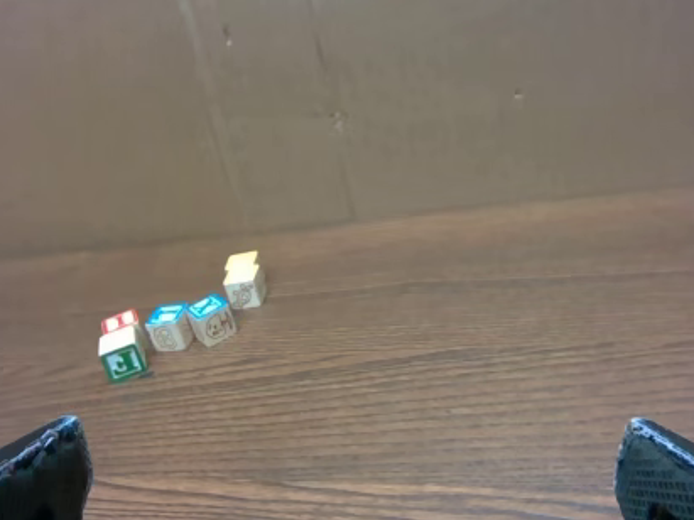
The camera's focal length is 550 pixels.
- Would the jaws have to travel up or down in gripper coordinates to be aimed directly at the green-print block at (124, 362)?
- Down
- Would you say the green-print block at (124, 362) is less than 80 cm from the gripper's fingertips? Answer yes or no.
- Yes
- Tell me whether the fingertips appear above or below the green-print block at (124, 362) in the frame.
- Below
